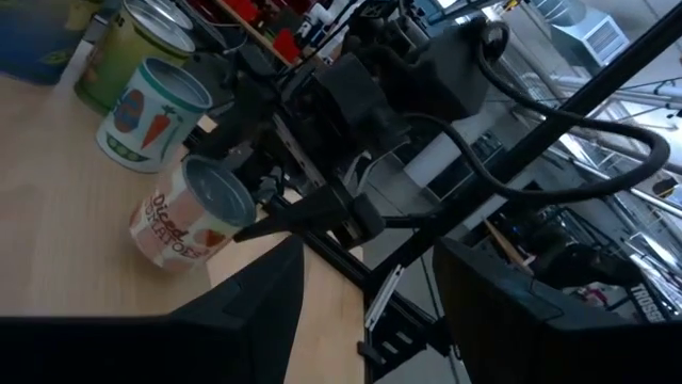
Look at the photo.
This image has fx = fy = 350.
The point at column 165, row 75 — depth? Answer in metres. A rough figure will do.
0.30 m
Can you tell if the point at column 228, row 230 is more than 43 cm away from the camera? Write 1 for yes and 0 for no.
0
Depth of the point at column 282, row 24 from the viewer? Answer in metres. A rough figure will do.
2.95 m
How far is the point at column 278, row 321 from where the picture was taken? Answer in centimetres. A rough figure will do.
7 cm
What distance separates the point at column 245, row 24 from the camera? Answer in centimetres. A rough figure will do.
294 cm
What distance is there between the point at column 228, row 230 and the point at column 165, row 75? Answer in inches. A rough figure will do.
6 in
